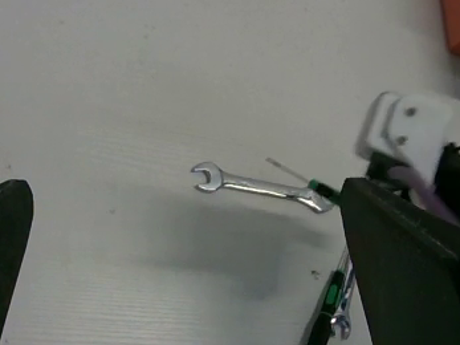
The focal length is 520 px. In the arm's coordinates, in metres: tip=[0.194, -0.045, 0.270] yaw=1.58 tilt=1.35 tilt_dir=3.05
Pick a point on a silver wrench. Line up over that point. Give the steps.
Silver wrench: pixel (218, 181)
Spot straight below the gripper: (49, 303)
Offset right in the image ≈ 0.140 m
Offset up in the image ≈ 0.117 m
Image right, in the arm's axes = (cos(yaw), sin(yaw)) = (cos(1.58), sin(1.58)) = (-0.009, 1.000)
Image up, in the arm's axes = (-sin(yaw), cos(yaw)) = (-1.000, -0.009)
Move = offset right × image right + offset up × image up = 0.140 × (-0.009, 1.000) + 0.117 × (-1.000, -0.009) = (-0.118, 0.139) m
Target = tip + move = (0.194, -0.045) + (-0.118, 0.139) = (0.076, 0.094) m
Length of the move = √((-0.118)² + 0.139²) = 0.182 m
Lined up to begin with (within 0.02 m)? 0.182 ≥ 0.02, so no
